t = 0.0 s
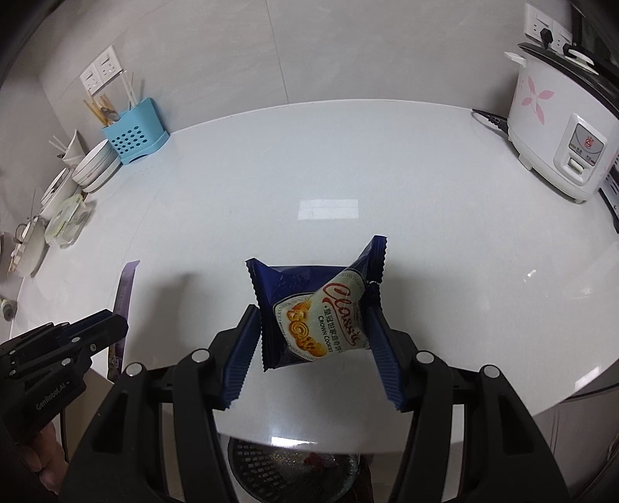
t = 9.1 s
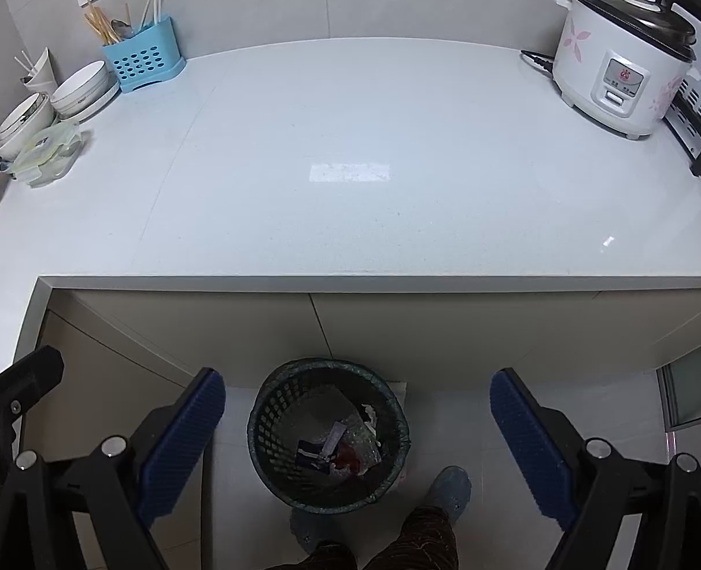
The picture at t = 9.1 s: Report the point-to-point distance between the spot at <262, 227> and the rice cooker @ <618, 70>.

It's about 0.554 meters.

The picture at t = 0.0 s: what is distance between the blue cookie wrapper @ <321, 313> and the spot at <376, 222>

approx 0.156 meters

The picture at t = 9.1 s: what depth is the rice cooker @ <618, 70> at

About 0.341 meters from the camera.

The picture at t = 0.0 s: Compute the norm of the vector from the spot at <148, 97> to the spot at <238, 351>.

The distance is about 0.623 meters.

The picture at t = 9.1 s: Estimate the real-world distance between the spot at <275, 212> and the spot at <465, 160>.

Close to 0.245 meters.

